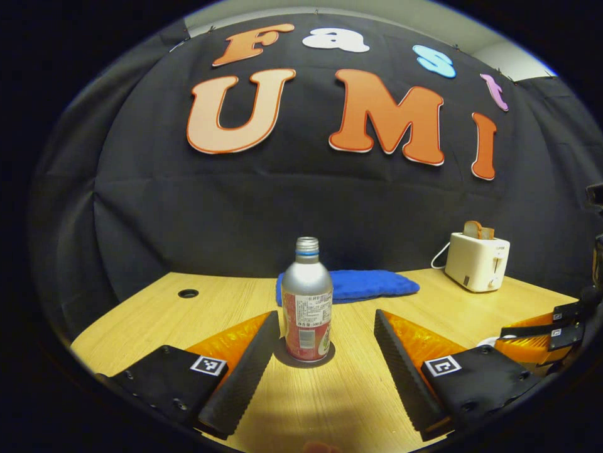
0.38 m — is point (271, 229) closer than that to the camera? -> No.
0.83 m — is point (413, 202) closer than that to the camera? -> Yes.
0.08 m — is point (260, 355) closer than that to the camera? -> No.
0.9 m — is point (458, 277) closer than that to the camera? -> Yes.
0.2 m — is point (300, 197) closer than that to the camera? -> No.
